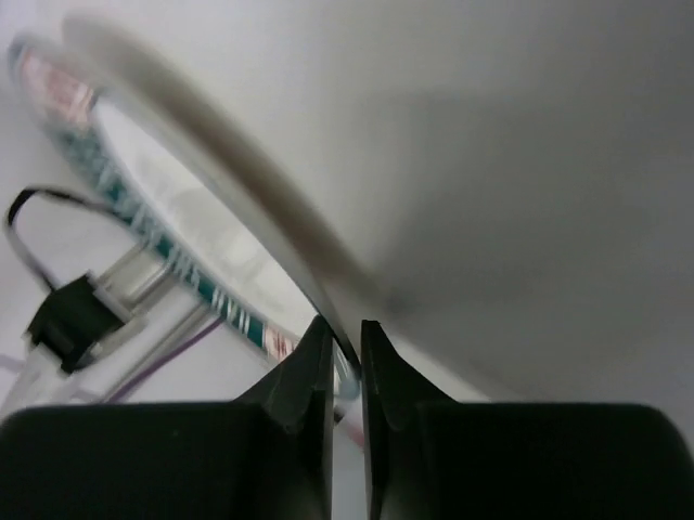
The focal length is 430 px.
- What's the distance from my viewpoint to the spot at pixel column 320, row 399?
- 8.5 cm
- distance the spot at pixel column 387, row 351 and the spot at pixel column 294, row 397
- 3.5 cm
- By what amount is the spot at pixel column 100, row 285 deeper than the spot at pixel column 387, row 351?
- 35.7 cm
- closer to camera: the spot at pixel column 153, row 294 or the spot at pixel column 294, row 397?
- the spot at pixel column 294, row 397
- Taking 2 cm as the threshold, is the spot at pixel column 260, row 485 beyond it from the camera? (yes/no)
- yes
